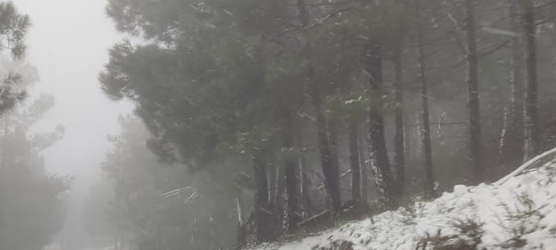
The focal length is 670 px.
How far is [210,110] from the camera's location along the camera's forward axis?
48.9 ft

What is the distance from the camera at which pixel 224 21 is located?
1443 centimetres

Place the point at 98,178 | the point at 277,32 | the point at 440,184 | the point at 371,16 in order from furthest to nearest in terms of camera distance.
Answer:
the point at 98,178
the point at 440,184
the point at 277,32
the point at 371,16

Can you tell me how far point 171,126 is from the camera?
16.1 meters

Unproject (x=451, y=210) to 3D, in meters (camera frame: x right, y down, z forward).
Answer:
(1.94, 0.99, 7.99)

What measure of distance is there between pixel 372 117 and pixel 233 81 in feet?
11.5

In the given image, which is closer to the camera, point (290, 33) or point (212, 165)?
point (290, 33)

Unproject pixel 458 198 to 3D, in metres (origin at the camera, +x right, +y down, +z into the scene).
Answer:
(2.10, 0.89, 8.33)

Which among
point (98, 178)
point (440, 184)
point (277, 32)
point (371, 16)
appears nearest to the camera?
point (371, 16)

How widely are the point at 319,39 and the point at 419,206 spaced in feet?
16.1

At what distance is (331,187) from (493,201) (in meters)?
7.55

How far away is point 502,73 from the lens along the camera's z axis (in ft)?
65.3

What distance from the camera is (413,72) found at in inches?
719

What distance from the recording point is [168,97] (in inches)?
636

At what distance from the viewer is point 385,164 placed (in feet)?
41.8

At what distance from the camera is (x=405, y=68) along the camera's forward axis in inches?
727

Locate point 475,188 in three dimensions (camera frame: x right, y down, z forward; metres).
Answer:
(2.32, 0.78, 8.44)

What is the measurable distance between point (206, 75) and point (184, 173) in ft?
42.7

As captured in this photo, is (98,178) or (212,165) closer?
(212,165)

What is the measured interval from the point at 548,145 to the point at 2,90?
456 inches

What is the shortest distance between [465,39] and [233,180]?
6.32 metres

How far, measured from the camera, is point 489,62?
18.4 meters

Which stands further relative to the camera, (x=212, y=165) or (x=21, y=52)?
(x=212, y=165)
